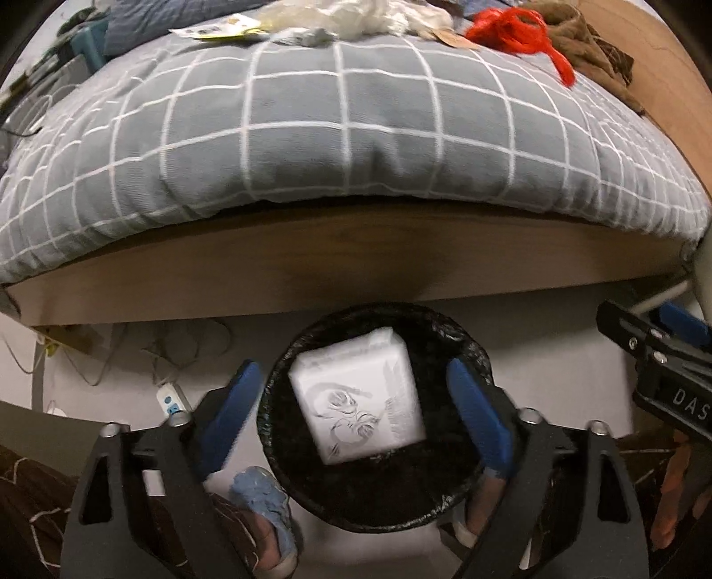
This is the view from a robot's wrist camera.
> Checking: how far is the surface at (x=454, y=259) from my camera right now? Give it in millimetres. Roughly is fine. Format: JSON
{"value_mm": 253}
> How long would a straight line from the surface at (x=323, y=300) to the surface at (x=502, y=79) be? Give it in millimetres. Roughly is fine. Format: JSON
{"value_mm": 278}
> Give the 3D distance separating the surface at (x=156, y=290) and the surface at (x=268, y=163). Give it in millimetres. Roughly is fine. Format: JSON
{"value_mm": 221}
